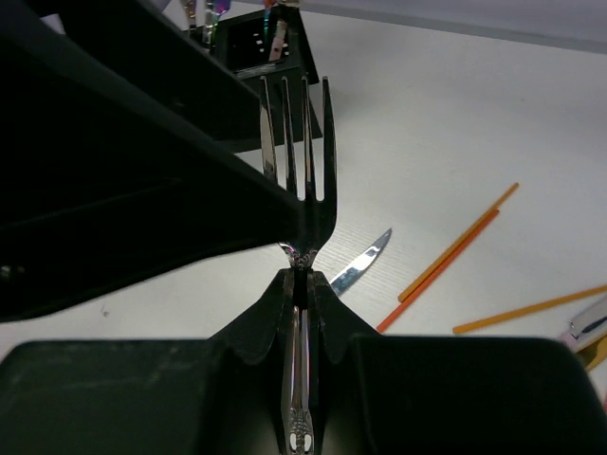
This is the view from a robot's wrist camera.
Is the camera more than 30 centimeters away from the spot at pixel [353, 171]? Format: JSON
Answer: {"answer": true}
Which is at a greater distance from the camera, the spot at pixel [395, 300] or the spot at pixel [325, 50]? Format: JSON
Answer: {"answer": "spot at pixel [325, 50]"}
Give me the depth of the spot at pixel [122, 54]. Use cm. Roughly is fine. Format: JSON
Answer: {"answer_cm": 14}
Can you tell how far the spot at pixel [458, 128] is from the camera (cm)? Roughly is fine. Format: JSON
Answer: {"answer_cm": 46}
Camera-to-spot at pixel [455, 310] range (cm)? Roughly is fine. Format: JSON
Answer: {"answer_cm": 38}
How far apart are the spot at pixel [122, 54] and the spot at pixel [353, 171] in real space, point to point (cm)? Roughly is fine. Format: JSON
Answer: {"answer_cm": 36}
